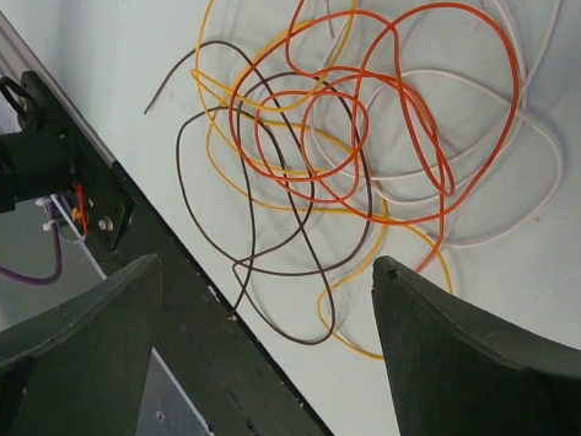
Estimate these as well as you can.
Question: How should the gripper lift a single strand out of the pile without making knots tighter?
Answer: Pull gently from a loose end.

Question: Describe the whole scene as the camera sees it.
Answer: Several thin, flexible strands lie in loose, overlapping loops on a pale surface. A dark bar runs diagonally along the left side, with a black device and some wiring beyond it. Two dark gripper fingers reach in from the bottom corners.

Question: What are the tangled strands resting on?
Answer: The tangled strands are resting on a white surface.

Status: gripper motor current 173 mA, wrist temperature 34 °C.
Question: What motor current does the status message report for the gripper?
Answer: The gripper motor current is 173 mA.

Question: Distance from camera: which is greater, the point at (469, 35) or the black base rail at (240, 402)?
Answer: the black base rail at (240, 402)

